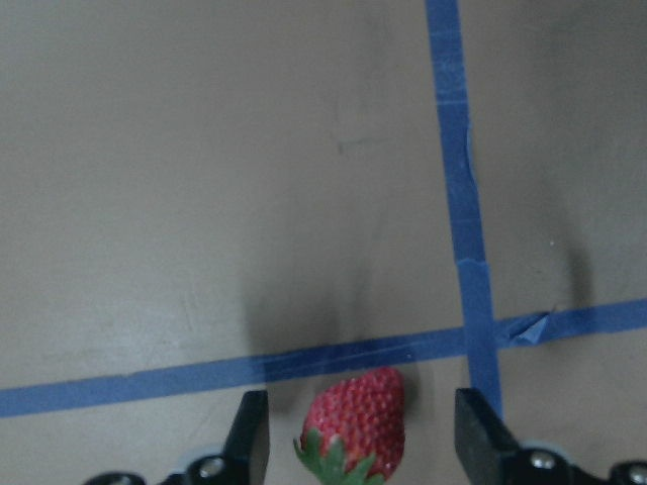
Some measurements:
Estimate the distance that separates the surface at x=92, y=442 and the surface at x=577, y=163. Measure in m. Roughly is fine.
0.19 meters
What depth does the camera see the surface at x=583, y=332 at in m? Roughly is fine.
0.16 meters
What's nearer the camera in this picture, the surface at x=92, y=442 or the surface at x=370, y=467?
the surface at x=370, y=467
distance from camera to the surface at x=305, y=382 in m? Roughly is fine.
0.16 meters
